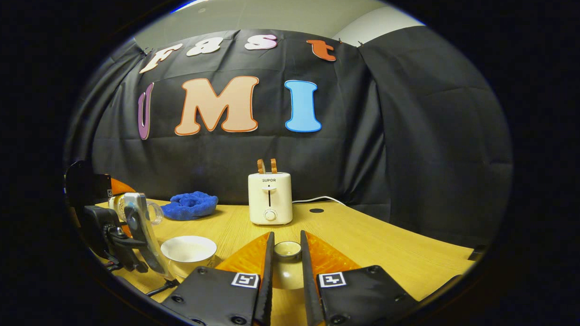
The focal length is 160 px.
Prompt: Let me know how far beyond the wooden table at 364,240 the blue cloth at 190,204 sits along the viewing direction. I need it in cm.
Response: Around 17.6 cm deeper.

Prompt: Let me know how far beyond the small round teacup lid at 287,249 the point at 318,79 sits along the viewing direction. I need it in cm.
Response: Around 61.7 cm deeper.

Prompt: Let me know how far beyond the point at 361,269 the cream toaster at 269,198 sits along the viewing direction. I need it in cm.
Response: Around 37.3 cm deeper.

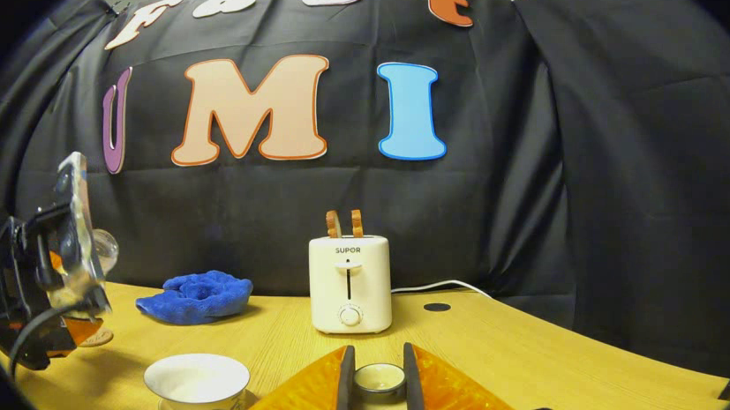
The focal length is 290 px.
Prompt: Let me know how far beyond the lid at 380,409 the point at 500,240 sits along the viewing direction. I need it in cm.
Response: Around 58.2 cm deeper.

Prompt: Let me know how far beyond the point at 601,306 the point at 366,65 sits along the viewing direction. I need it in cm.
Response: Around 21.1 cm deeper.

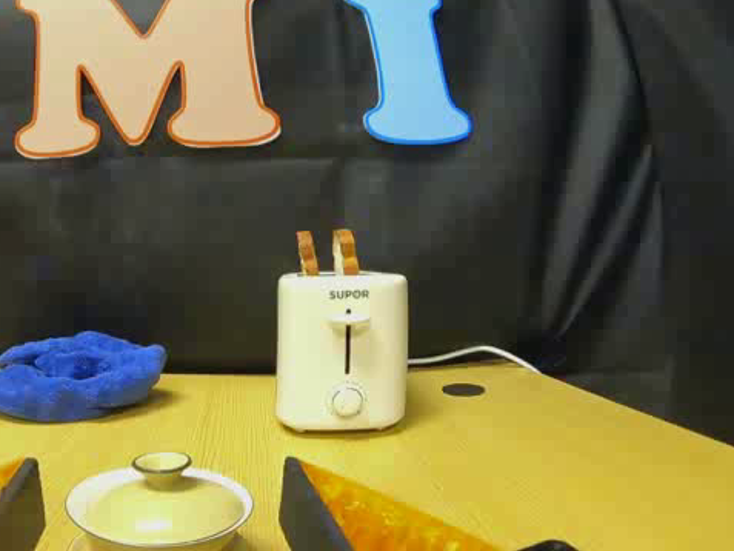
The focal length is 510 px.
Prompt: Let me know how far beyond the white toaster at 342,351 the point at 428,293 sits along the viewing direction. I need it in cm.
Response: Around 27.1 cm deeper.

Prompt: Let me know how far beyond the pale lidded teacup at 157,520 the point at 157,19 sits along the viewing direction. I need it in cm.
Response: Around 41.5 cm deeper.

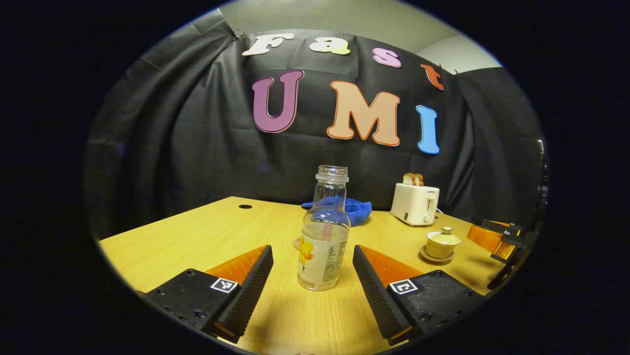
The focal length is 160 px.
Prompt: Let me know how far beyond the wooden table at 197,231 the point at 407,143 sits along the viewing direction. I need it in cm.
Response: Around 33.1 cm deeper.

